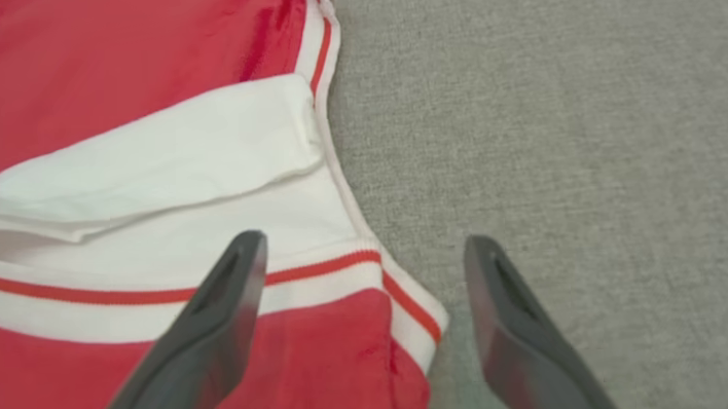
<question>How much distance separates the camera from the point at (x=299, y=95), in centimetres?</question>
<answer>The camera is 16.9 cm from the point at (x=299, y=95).</answer>
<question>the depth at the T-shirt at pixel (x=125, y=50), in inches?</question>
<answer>8.1 in.</answer>
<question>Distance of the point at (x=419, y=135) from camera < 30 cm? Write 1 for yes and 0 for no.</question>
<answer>1</answer>
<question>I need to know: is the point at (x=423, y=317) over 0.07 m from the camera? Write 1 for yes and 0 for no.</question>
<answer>1</answer>
